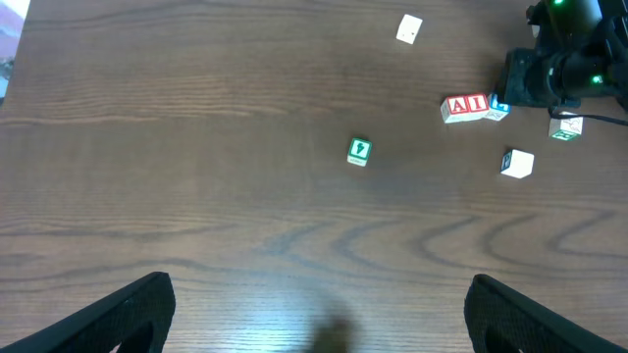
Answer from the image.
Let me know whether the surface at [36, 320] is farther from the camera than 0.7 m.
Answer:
no
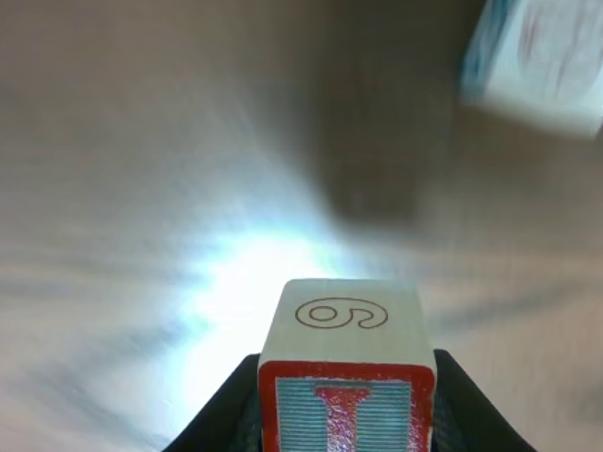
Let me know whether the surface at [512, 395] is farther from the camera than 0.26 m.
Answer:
no
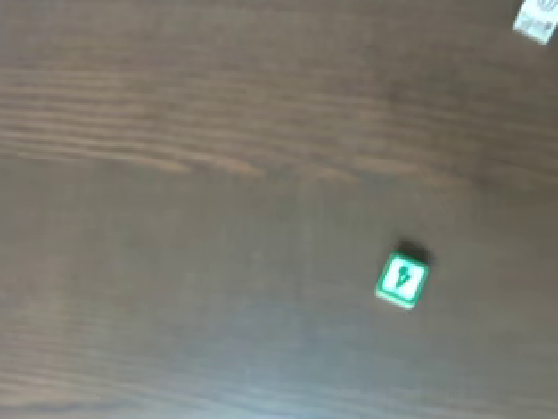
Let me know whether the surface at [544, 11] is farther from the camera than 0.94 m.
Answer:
no
